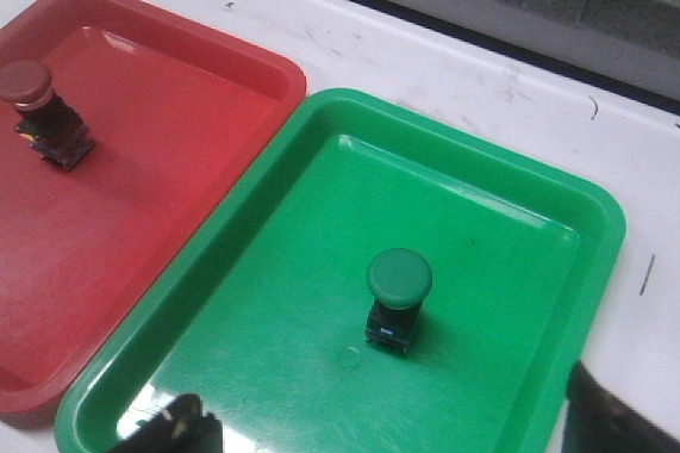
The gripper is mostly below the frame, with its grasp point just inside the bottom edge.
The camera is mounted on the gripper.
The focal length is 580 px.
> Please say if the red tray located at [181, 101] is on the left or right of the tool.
Left
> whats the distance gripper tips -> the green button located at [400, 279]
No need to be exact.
Around 22 cm
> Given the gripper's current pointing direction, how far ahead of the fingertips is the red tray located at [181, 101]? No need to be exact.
Around 41 cm
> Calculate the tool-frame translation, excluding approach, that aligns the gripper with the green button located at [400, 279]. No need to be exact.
1 cm to the right, then 5 cm down
